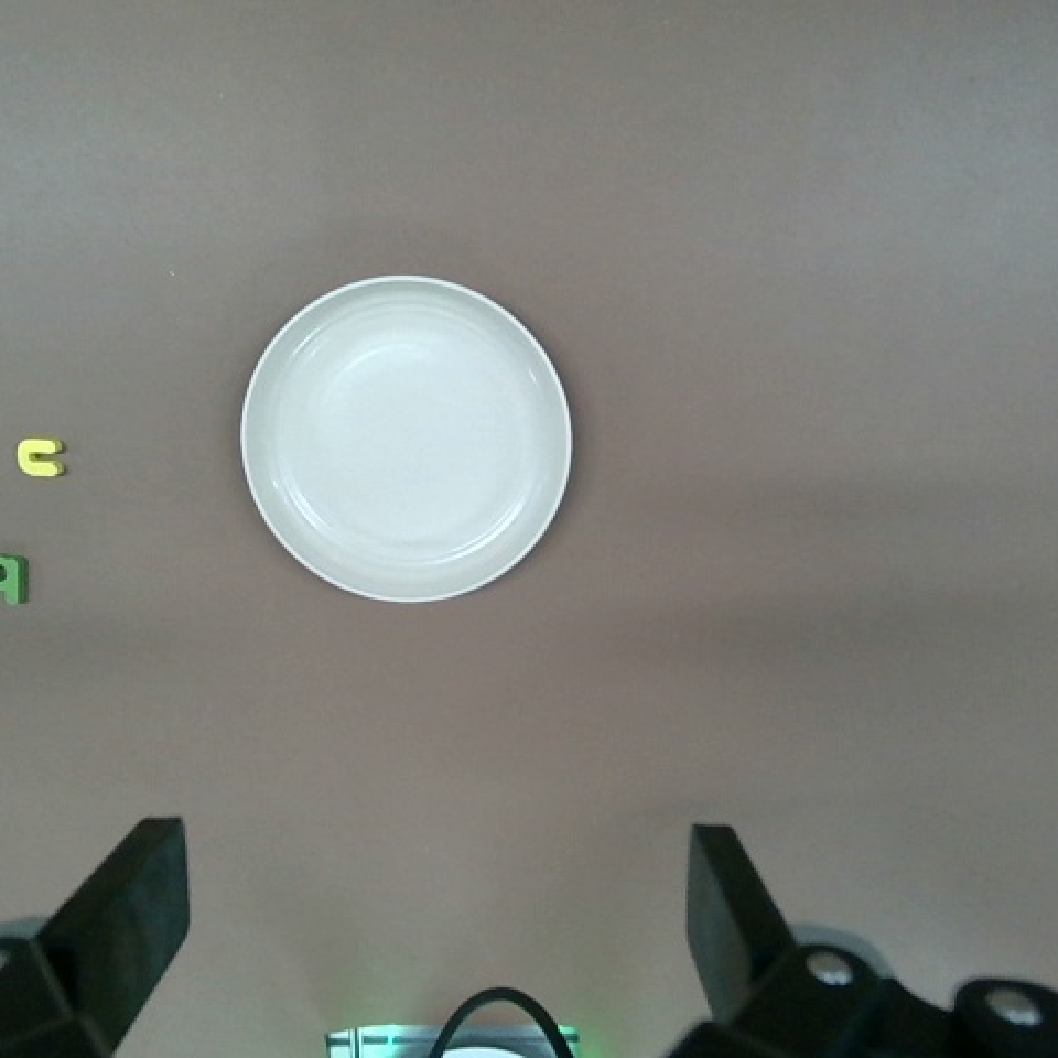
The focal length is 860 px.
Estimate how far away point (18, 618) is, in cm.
56.3
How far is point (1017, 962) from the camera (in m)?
0.64
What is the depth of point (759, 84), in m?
0.49
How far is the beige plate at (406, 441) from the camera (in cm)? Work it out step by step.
Physical size ≈ 20.0 cm
Opposite edges: (241, 439), (574, 439)
Apparent size = 574 - 241 = 333 px
Distance = focal length · physical size / apparent size = 860 · 20.0 / 333 = 51.7 cm
